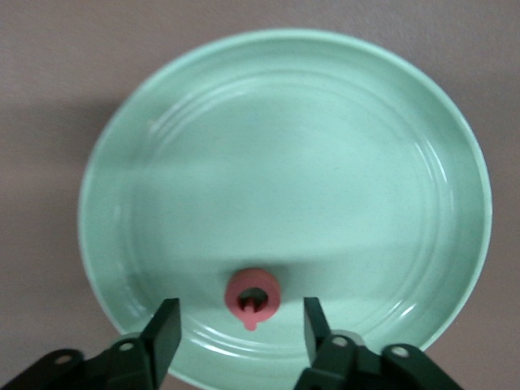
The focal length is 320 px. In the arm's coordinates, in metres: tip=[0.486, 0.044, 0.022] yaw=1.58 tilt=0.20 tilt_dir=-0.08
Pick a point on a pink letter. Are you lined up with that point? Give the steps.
Pink letter: pixel (253, 297)
Spot straight below the gripper: (242, 294)
Error right in the picture ≈ 0.006 m
Error up in the picture ≈ -0.005 m
Picture right, in the arm's axes = (cos(yaw), sin(yaw)) = (cos(1.58), sin(1.58)) = (-0.009, 1.000)
Picture up, in the arm's axes = (-sin(yaw), cos(yaw)) = (-1.000, -0.009)
Move = error right × picture right + error up × picture up = 0.006 × (-0.009, 1.000) + (-0.005) × (-1.000, -0.009) = (0.005, 0.006) m
Goal = tip + move = (0.486, 0.044) + (0.005, 0.006) = (0.491, 0.050) m
Length of the move = √(0.005² + 0.006²) = 0.008 m
Lined up (within 0.02 m)? 0.008 < 0.02, so yes
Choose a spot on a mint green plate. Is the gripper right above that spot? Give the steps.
Mint green plate: pixel (284, 106)
Spot straight below the gripper: (242, 294)
Error right in the picture ≈ 0.022 m
Error up in the picture ≈ 0.102 m
Picture right, in the arm's axes = (cos(yaw), sin(yaw)) = (cos(1.58), sin(1.58)) = (-0.009, 1.000)
Picture up, in the arm's axes = (-sin(yaw), cos(yaw)) = (-1.000, -0.009)
Move = error right × picture right + error up × picture up = 0.022 × (-0.009, 1.000) + 0.102 × (-1.000, -0.009) = (-0.102, 0.021) m
Goal = tip + move = (0.486, 0.044) + (-0.102, 0.021) = (0.384, 0.065) m
Length of the move = √((-0.102)² + 0.021²) = 0.104 m
Lined up (within 0.02 m)? 0.104 ≥ 0.02, so no
